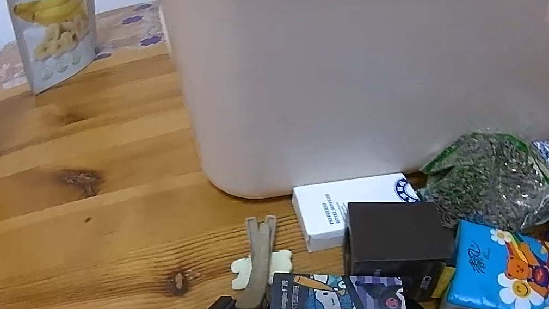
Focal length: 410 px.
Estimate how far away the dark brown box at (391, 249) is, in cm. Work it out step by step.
True size ≈ 4.3 cm
Edges: (344, 246), (452, 254)
Apparent size = √((452 - 344)² + (254 - 246)²) = 108 px
Distance = focal length · true size / apparent size = 410 · 4.3 / 108 = 16.3 cm
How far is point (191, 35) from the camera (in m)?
0.14
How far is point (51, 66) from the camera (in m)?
0.31
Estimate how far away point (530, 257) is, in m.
0.16
